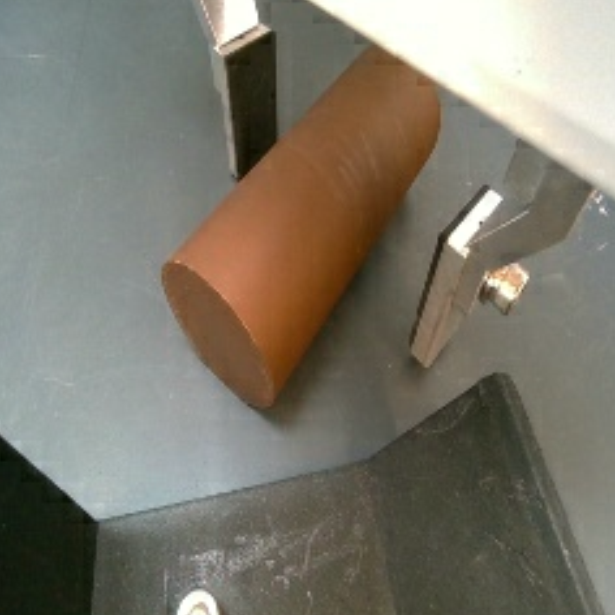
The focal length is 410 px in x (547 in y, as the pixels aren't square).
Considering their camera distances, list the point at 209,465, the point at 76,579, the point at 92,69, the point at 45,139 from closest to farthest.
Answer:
1. the point at 76,579
2. the point at 209,465
3. the point at 45,139
4. the point at 92,69

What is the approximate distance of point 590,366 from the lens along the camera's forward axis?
5.36 inches

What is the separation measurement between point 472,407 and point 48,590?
0.300 ft

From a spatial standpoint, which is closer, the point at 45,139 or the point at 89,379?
the point at 89,379

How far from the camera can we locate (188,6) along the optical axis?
9.08 inches

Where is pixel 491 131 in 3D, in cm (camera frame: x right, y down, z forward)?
(8.6, -6.2, 19.1)

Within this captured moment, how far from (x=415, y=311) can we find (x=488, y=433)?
5.8 cm

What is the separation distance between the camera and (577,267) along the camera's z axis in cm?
15.6

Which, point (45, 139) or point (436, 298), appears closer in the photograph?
point (436, 298)

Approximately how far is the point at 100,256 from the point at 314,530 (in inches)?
4.16

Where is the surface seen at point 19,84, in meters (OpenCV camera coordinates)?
(-0.136, -0.079, 0.192)

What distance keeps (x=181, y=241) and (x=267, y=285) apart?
0.221ft

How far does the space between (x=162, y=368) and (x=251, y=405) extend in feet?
0.099

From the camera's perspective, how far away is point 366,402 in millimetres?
127

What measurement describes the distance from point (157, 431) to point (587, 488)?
12.7 centimetres

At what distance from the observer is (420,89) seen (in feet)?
0.468

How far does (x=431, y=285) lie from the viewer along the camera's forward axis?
0.118 meters

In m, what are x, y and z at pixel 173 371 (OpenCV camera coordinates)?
(-0.043, 0.015, 0.129)

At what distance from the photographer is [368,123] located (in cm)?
12.6

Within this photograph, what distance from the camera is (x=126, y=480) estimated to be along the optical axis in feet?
0.370

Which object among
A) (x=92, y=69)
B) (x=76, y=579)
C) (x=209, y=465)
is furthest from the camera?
(x=92, y=69)

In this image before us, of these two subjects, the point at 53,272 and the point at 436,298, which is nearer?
the point at 436,298

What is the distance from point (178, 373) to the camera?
0.421 ft
